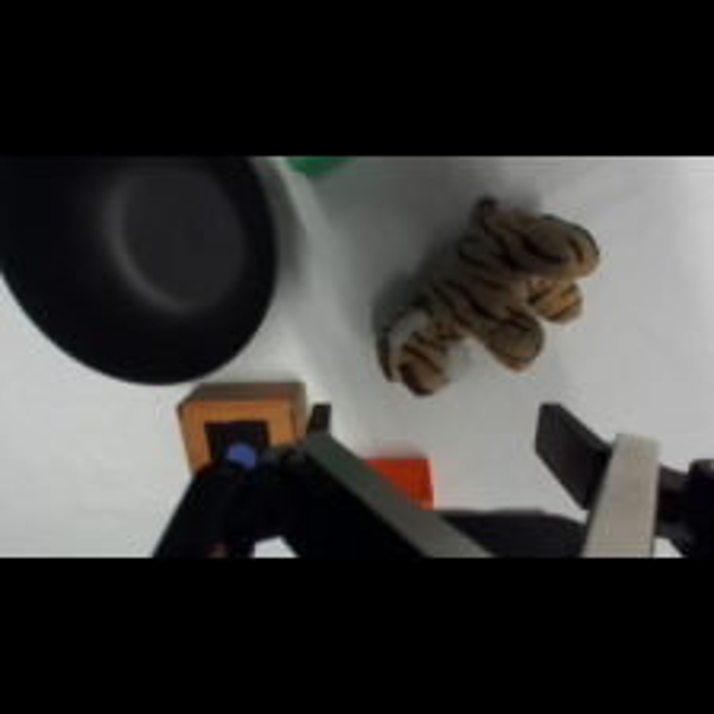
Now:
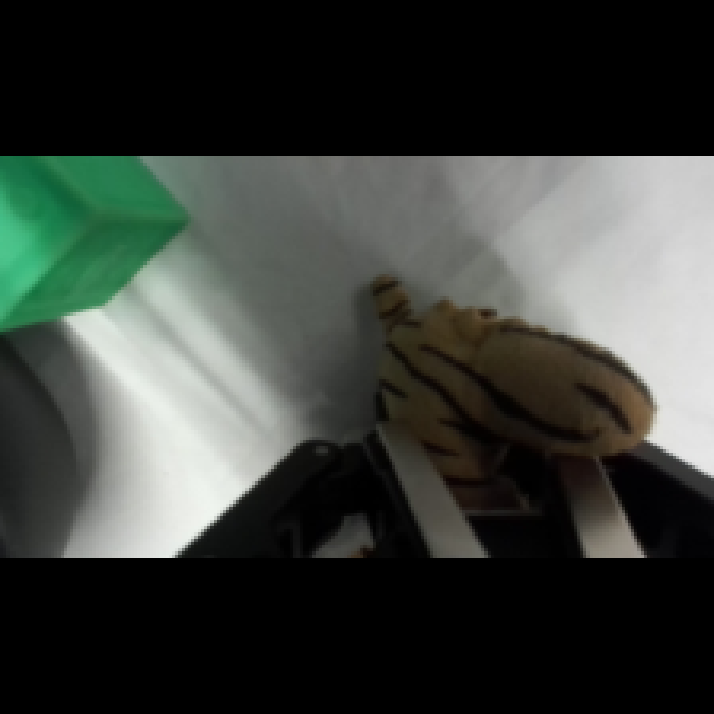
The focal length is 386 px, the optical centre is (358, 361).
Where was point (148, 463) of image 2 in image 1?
[302, 287]
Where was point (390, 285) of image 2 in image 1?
[489, 203]
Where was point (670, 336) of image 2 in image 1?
[629, 275]
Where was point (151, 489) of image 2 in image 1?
[298, 304]
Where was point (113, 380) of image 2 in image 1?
[300, 228]
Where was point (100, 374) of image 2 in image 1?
[294, 222]
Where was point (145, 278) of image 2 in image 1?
[342, 169]
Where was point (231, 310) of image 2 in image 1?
[386, 201]
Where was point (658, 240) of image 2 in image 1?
[636, 216]
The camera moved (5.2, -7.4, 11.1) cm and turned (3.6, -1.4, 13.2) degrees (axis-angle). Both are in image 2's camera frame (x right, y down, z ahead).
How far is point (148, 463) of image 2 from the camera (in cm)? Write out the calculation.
Match in image 1: (302, 287)
Lens distortion: small
Without the rotation = (302, 287) rotated by (-3.6, 1.4, -13.2) degrees = (300, 325)
Disparity in x = 300 − 148 = 152 px
Pixels from centre = 300 − 358 = -58 px
Depth = (focal length × move right − pixels from centre × move ahead) / disparity = (386 × 5.2 − (-58) × 11.1) / 152 = (2007.2 − (-643.8)) / 152 = 2651 / 152 = 17.4 cm
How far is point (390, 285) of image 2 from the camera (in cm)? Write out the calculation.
Match in image 1: (489, 203)
Lens distortion: small
Without the rotation = (489, 203) rotated by (-3.6, 1.4, -13.2) degrees = (460, 203)
Disparity in y = 203 − 285 = -82 px
Pixels from centre = 203 − 361 = -158 px
Depth = (focal length × move down − pixels from centre × move ahead) / disparity = (386 × (-7.4) − (-158) × 11.1) / (-82) = (-2856.4 − (-1753.8)) / (-82) = -1102.6 / (-82) = 13.4 cm
